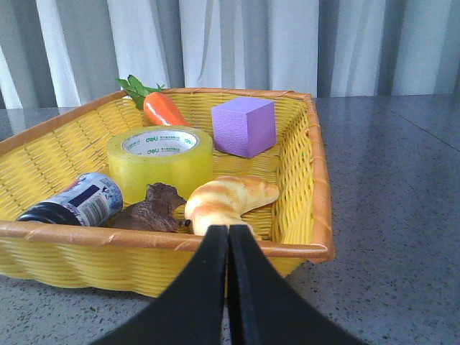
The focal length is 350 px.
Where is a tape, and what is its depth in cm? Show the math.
Location: (134, 165)
Endpoints: (109, 168), (211, 158)
Size in the image = √((211 - 109)² + (168 - 158)²) = 102 px
Actual size ≈ 10.1 cm
Distance from the camera = focal length × actual size / size in the image = 350 × 10.1 / 102 = 34.7 cm
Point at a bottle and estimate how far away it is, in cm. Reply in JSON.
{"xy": [93, 198], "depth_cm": 29.1}
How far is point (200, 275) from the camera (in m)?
0.080
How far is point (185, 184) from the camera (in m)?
0.341
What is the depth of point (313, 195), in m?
0.242
